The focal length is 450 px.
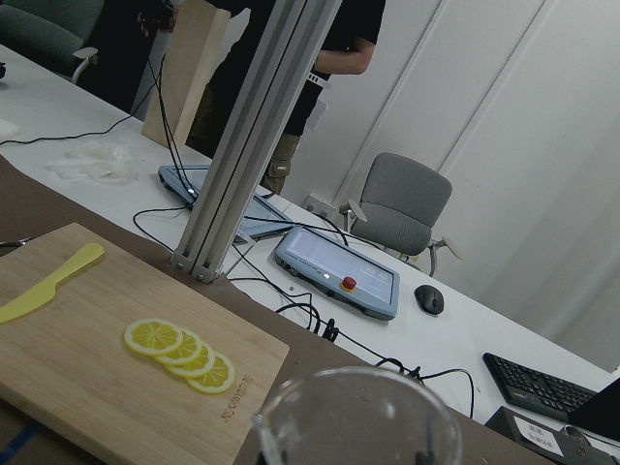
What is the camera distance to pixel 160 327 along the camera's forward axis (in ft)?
1.597

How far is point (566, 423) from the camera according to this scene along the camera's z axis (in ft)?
3.084

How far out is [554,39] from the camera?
2.080 metres

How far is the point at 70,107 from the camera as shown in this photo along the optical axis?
1198 millimetres

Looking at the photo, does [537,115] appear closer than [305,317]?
No

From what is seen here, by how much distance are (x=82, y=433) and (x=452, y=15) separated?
228.8 centimetres

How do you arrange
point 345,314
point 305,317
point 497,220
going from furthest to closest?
point 497,220, point 345,314, point 305,317

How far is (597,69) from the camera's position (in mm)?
2090

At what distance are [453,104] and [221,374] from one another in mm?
2114

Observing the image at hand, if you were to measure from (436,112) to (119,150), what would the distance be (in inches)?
68.00

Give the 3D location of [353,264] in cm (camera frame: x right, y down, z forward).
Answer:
(10.0, 8.1, 107.1)

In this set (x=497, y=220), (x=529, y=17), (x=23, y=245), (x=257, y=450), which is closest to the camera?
(x=257, y=450)

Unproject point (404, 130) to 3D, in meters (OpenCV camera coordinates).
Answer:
(0.490, -0.530, 2.354)

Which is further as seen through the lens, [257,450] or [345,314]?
[345,314]

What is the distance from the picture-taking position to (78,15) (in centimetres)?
222.8

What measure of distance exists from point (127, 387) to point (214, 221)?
23.7 centimetres

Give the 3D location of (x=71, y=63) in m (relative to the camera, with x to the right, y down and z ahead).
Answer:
(-1.191, -0.832, 2.217)

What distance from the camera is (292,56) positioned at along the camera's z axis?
0.500 m

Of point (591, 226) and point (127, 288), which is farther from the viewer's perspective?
point (591, 226)

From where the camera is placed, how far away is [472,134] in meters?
2.288

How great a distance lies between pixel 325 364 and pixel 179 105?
0.886 metres

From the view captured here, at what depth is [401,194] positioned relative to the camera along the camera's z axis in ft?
6.858
